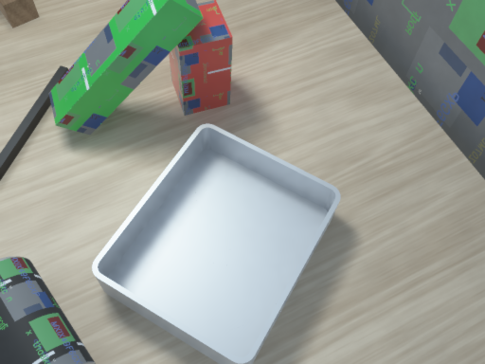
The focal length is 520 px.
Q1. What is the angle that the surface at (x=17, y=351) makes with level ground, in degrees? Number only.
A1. 13

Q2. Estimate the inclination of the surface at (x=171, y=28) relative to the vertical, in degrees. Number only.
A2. 0

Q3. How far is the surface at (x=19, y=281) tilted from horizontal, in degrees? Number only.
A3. 36

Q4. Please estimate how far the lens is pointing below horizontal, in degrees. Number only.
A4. 60

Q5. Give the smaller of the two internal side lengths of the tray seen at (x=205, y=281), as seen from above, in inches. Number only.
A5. 6

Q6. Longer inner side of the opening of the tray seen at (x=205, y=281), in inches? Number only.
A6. 7

